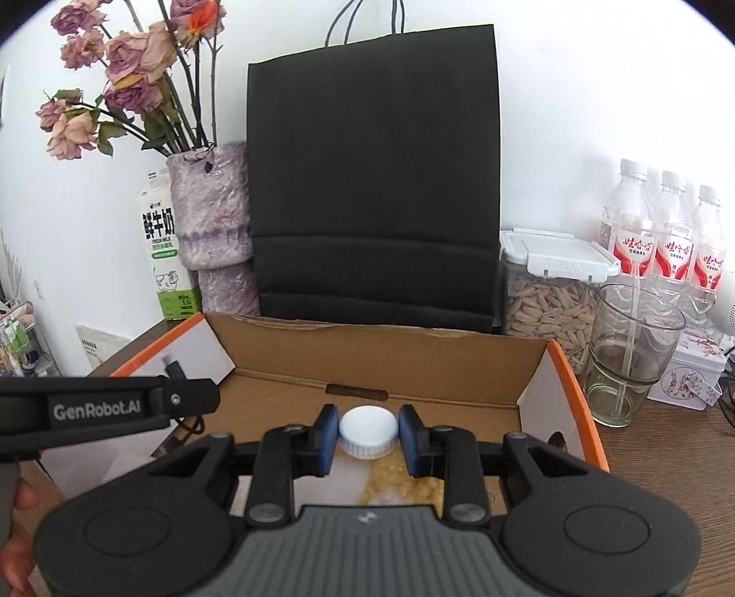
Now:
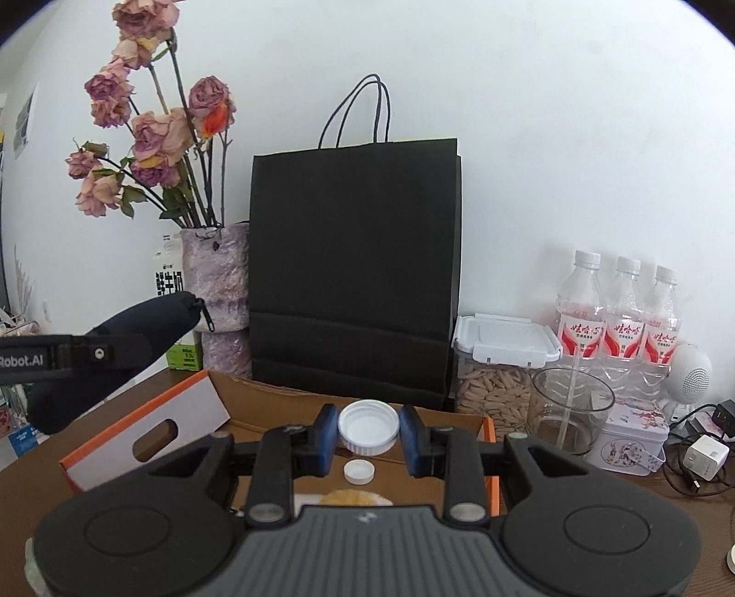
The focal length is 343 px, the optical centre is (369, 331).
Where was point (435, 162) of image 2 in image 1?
[469, 49]
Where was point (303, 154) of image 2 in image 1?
[307, 55]
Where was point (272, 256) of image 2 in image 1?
[276, 168]
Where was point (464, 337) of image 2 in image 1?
[512, 249]
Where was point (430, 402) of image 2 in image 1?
[476, 326]
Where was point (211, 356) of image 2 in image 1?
[211, 298]
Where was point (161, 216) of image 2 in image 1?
[143, 147]
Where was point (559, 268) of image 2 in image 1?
[601, 180]
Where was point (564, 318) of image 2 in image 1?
[616, 232]
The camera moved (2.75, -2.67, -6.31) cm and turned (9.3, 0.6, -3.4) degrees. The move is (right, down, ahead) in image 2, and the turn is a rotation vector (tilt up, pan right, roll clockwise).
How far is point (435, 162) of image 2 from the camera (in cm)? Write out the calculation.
Match in image 1: (469, 49)
Lens distortion: too large to triangulate
Depth ≈ 28.9 cm
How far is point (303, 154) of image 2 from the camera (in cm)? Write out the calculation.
Match in image 1: (307, 55)
Lens distortion: too large to triangulate
Depth ≈ 34.9 cm
